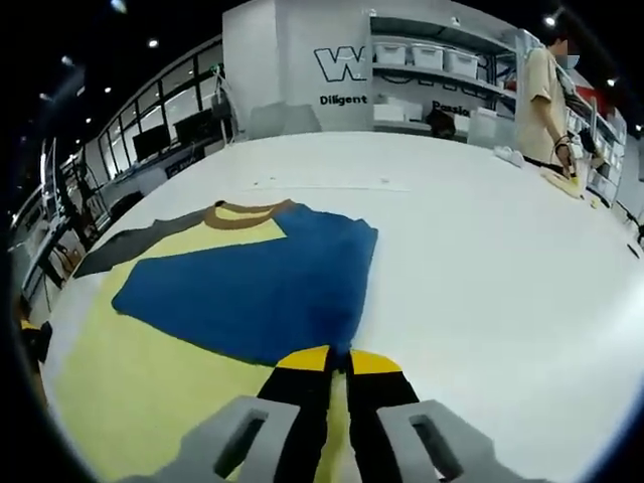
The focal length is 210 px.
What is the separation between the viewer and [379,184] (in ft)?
1.047

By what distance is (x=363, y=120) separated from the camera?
2056mm

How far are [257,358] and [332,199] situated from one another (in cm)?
22.4

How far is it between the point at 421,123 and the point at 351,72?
1023 millimetres

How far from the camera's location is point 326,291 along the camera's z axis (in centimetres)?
14.5

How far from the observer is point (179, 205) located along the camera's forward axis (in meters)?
0.338

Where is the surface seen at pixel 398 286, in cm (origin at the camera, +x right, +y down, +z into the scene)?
(5.2, 2.7, 16.3)

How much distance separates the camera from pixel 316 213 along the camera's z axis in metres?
0.247

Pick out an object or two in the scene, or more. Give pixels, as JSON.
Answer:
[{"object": "person", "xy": [548, 95]}]

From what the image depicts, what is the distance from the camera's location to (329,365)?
0.291ft

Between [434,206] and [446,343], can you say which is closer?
[446,343]

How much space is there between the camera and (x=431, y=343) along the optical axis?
12.3 cm

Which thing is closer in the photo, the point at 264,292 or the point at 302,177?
the point at 264,292

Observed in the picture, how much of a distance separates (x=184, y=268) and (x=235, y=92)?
2.471m

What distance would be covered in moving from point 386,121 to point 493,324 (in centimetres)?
187.6

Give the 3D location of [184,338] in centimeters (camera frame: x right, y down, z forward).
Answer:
(-11.8, 6.8, 12.6)

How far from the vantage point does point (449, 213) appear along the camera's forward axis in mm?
246

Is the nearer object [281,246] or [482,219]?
[281,246]
